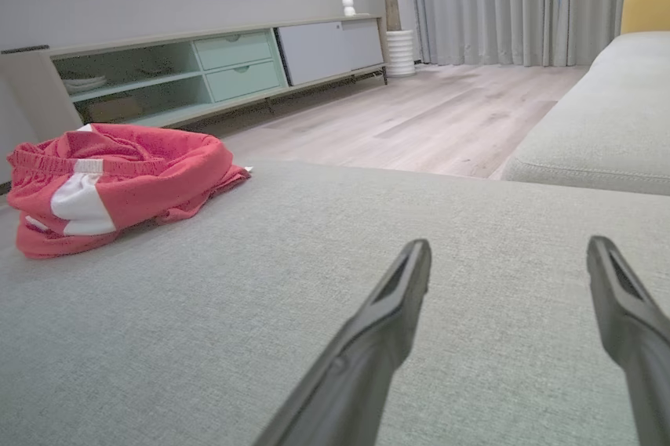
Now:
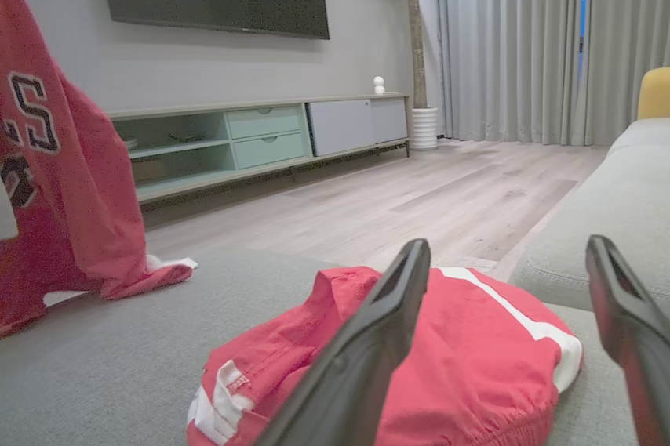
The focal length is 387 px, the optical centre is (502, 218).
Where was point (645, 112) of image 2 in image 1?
[628, 26]
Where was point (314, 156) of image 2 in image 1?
[289, 85]
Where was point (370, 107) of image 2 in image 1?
[342, 31]
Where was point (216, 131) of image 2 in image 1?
[186, 62]
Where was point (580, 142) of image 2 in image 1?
[563, 62]
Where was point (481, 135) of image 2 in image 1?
[460, 59]
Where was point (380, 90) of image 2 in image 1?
[350, 11]
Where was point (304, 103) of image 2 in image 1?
[273, 28]
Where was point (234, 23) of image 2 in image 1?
out of view
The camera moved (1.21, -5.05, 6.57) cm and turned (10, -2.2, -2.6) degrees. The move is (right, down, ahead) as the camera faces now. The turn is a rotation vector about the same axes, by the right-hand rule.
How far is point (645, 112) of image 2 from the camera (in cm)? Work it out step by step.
Match in image 1: (628, 26)
Lens distortion: small
Corrected for the turn = (628, 26) rotated by (-10, 2.2, 2.6) degrees = (642, 108)
Parallax in y = 108 - 112 = -4 px, too small to triangulate
Depth ≈ 255.1 cm
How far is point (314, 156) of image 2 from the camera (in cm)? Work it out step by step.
Match in image 1: (289, 85)
Lens distortion: small
Corrected for the turn = (289, 85) rotated by (-10, 2.2, 2.6) degrees = (321, 150)
Parallax in x = 321 - 314 = 7 px, too small to triangulate
Depth ≈ 227.5 cm
